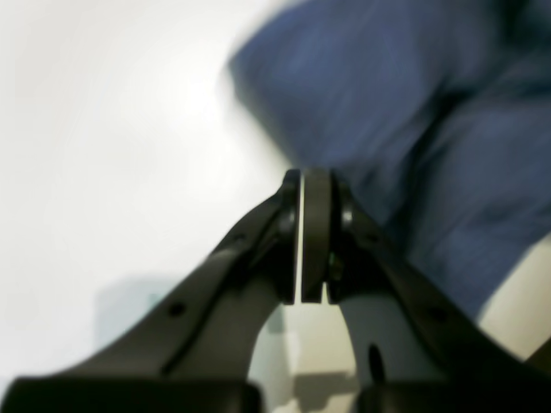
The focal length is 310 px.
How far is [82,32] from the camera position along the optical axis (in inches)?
5.69

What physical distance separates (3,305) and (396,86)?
210mm

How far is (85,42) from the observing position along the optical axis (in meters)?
0.145

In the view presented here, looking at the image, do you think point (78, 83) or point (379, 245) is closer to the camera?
point (379, 245)

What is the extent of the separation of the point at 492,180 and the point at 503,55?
0.087 m

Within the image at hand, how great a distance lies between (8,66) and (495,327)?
0.293 m

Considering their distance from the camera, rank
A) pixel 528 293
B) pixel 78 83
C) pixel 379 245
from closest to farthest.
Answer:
1. pixel 379 245
2. pixel 78 83
3. pixel 528 293

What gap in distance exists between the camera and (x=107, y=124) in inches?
5.73

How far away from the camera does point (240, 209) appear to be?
0.156m

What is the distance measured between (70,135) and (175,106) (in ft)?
0.145

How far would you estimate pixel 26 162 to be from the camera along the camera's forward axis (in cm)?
13.9

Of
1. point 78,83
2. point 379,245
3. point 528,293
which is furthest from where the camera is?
point 528,293

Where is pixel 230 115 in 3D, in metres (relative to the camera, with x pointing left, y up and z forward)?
(0.021, 0.044, 0.156)

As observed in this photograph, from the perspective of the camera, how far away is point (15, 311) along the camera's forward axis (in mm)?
138

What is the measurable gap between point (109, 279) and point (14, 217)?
43 mm

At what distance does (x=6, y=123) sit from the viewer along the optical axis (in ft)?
0.455

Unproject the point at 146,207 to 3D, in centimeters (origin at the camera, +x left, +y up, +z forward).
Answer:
(5.7, 0.0, 14.8)

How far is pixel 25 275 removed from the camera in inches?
5.47

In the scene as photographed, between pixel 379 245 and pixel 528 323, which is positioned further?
pixel 528 323

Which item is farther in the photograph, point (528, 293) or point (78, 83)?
point (528, 293)

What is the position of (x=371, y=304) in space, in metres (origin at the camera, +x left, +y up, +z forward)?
(-0.024, -0.025, 0.075)

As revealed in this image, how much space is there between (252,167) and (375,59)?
92mm

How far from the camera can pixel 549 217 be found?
0.628 feet
